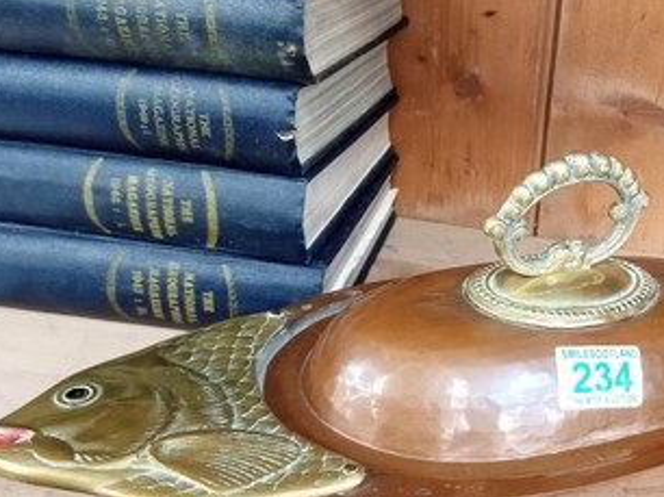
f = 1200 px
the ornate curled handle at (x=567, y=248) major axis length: 0.078 meters
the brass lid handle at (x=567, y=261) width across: 0.086 meters
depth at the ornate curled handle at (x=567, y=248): 0.606 meters
